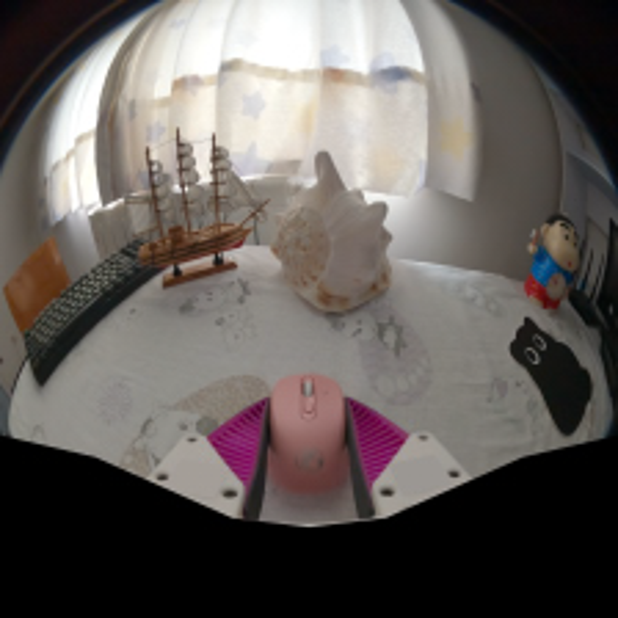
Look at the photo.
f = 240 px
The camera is 0.197 m above the work surface.
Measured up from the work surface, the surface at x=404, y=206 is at 0.059 m.
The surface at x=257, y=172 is 0.123 m above the work surface.
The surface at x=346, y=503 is 0.000 m above the work surface.
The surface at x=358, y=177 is 0.129 m above the work surface.
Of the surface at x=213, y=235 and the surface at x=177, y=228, the surface at x=213, y=235 is lower.
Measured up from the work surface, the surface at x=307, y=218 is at 0.100 m.
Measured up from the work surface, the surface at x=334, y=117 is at 0.273 m.
